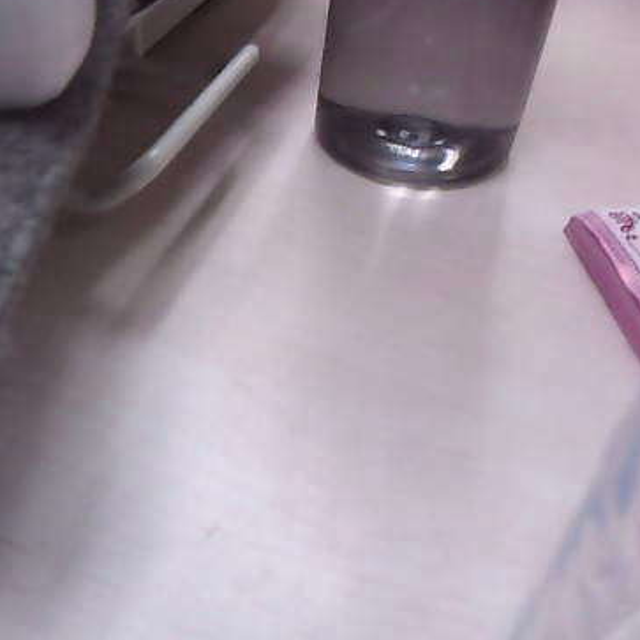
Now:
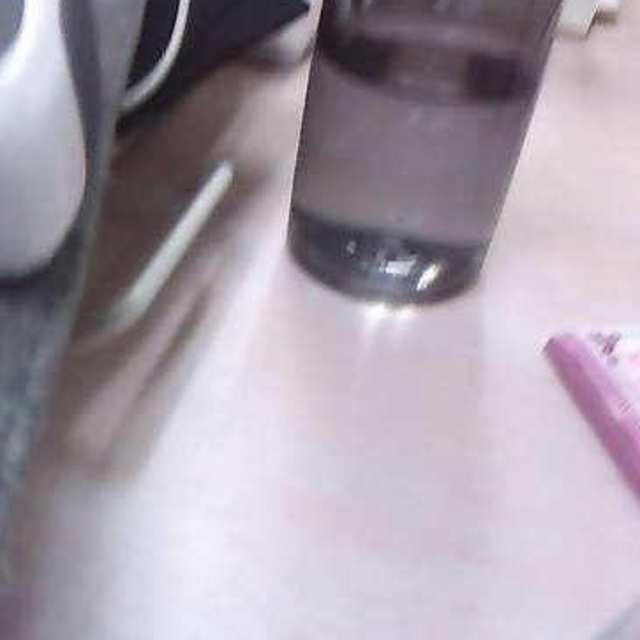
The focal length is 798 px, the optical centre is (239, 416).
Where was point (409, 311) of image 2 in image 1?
[434, 193]
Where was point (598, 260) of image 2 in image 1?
[634, 150]
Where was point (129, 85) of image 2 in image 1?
out of view
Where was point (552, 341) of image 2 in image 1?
[574, 220]
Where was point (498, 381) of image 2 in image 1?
[515, 258]
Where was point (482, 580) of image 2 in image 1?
[476, 431]
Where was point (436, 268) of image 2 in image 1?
[462, 151]
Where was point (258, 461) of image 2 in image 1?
[269, 322]
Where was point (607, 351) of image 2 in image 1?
[627, 228]
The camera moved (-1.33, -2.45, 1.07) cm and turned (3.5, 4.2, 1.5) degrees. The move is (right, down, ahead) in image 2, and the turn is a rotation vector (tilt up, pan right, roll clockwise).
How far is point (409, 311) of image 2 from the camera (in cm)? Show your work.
In image 1: (434, 193)
Lens distortion: small
Without the rotation = (434, 193) rotated by (-3.5, -4.2, -1.5) degrees = (365, 243)
Shift in y = 243 - 311 = -68 px
Pixels from centre = 243 - 416 = -173 px
Depth = (focal length × move down - pixels from centre × move ahead) / shift = (798 × (-2.45) - (-173) × 1.07) / (-68) = (-1955.1 - (-185.11)) / (-68) = -1769.99 / (-68) = 26.0 cm
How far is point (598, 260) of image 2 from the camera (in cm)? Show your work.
In image 1: (634, 150)
Lens distortion: small
Without the rotation = (634, 150) rotated by (-3.5, -4.2, -1.5) degrees = (551, 202)
Shift in y = 202 - 260 = -58 px
Pixels from centre = 202 - 416 = -214 px
Depth = (focal length × move down - pixels from centre × move ahead) / shift = (798 × (-2.45) - (-214) × 1.07) / (-58) = (-1955.1 - (-228.98)) / (-58) = -1726.12 / (-58) = 29.8 cm
